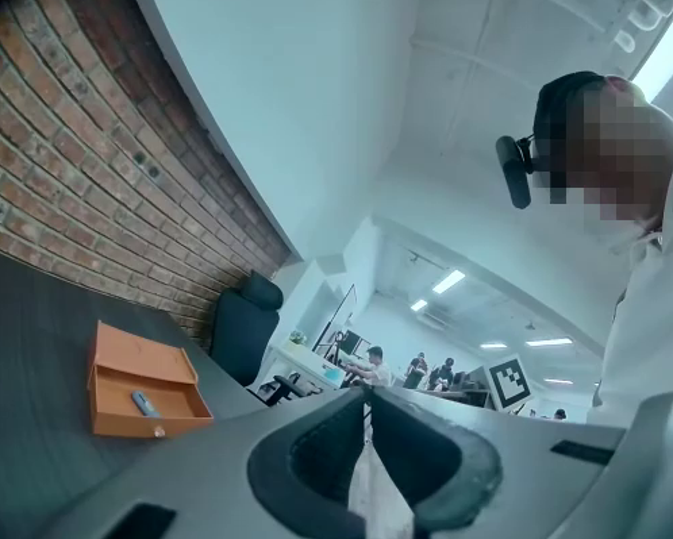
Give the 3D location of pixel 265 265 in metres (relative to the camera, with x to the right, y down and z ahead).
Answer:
(-0.478, -0.031, 1.363)

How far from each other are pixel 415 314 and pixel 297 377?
3789 mm

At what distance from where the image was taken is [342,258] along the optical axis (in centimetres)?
159.8

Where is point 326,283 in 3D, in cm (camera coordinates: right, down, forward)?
(-11.1, 14.4, 220.0)

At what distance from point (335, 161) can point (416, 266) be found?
3.212m

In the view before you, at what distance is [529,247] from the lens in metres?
1.452

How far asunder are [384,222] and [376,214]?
0.110 metres

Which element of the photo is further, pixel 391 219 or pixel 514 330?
pixel 514 330

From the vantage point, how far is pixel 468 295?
3.814 metres

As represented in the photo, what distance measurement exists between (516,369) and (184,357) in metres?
0.706

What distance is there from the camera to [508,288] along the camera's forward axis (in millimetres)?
1421

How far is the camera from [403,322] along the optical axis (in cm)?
509.7

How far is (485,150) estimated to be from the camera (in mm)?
1609

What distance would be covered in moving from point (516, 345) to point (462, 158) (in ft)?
16.036

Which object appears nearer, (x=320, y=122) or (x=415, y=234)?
(x=320, y=122)

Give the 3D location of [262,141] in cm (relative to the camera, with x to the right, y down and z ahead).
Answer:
(-29.4, -50.3, 73.1)

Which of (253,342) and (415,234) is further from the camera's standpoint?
(415,234)

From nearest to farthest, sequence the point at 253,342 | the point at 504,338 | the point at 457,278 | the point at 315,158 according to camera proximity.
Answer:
the point at 315,158, the point at 253,342, the point at 457,278, the point at 504,338

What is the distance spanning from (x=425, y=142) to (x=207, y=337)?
8.345ft

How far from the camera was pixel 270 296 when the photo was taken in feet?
4.118

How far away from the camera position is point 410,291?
16.742 feet

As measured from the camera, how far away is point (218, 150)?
712mm

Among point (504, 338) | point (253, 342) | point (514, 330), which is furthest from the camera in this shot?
point (504, 338)
